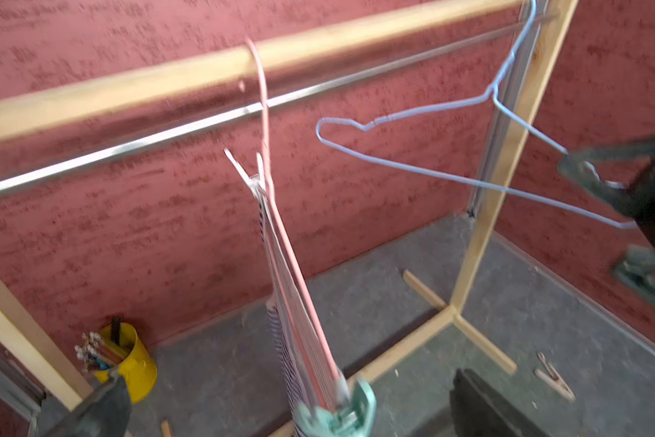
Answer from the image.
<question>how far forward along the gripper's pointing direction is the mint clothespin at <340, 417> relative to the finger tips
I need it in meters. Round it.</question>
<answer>~0.05 meters.</answer>
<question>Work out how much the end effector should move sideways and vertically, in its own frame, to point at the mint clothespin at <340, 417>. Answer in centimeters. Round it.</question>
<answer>Right: 3 centimeters, down: 9 centimeters.</answer>
